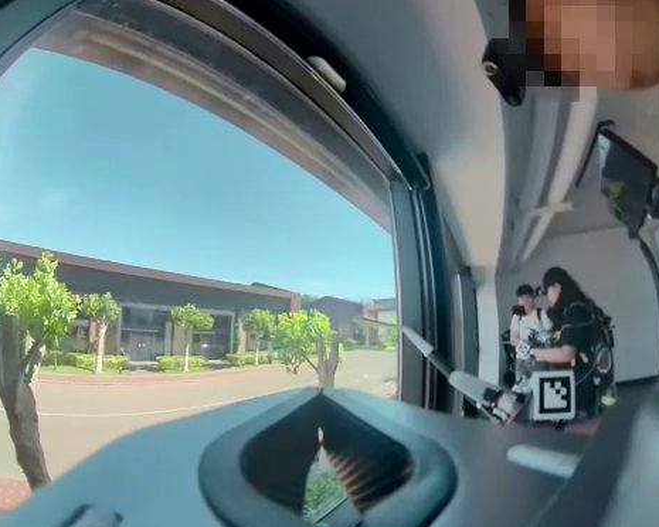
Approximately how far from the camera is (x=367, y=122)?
0.371 metres

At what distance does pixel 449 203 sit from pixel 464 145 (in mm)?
336

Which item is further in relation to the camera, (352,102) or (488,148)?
(488,148)

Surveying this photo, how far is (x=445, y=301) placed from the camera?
49.8 centimetres

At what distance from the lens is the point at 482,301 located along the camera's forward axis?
6.997 ft

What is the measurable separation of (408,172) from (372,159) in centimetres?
9.9

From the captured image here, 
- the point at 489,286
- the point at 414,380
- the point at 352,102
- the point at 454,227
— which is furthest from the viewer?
the point at 489,286

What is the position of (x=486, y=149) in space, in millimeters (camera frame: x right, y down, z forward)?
(473, -353, 545)

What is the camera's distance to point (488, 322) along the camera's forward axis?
81.00 inches

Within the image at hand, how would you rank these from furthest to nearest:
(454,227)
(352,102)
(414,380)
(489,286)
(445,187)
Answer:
(489,286) → (454,227) → (445,187) → (414,380) → (352,102)

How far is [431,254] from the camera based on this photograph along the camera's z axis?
20.84 inches

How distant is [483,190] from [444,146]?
0.309m

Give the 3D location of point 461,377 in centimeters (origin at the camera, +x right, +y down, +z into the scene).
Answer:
(20.8, 17.1, 27.9)

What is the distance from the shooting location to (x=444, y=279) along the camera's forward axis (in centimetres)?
51.4

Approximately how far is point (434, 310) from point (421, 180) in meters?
0.344

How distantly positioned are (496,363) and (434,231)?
2.401m

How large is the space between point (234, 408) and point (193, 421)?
0.056 feet

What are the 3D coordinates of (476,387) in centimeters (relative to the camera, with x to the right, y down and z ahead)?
(22.2, 17.6, 25.4)

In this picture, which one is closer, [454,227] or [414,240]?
[414,240]

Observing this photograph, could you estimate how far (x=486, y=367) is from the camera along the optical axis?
6.416ft

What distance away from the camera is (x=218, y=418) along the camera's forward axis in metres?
0.061

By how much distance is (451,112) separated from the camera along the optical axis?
45.5 centimetres
